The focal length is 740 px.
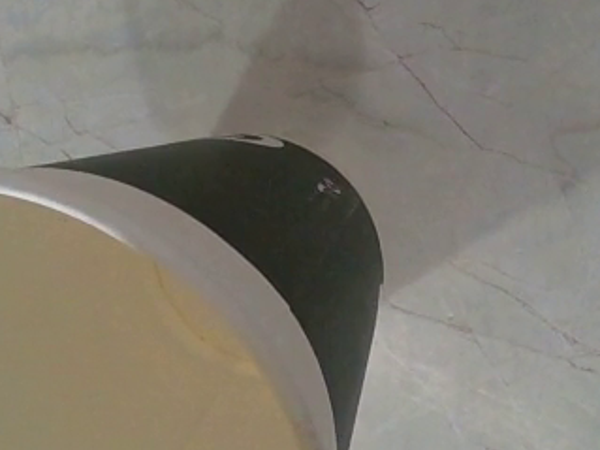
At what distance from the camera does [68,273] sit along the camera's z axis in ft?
0.486

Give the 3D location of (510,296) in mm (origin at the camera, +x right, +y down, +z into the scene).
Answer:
(56, 19, 196)

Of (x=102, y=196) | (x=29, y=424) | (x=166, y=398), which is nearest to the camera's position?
(x=102, y=196)

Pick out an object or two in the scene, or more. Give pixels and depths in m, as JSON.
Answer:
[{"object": "cup", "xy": [264, 243], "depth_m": 0.102}]

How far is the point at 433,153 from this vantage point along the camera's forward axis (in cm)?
19.1

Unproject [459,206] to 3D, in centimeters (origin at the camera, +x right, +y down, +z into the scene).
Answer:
(4.2, -0.5, 19.3)

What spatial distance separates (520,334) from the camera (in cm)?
19.8

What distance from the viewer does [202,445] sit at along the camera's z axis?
0.516 feet

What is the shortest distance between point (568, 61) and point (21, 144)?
0.153m

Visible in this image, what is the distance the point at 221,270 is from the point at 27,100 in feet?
0.499

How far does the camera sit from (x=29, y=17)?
0.206 m

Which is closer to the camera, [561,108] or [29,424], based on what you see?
[29,424]

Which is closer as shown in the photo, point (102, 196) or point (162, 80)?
point (102, 196)

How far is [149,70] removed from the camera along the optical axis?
0.664 ft

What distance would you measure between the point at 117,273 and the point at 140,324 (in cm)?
1.3

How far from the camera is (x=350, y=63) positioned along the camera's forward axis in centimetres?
18.9

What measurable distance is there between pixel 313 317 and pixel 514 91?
0.107m

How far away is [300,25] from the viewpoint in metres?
0.190
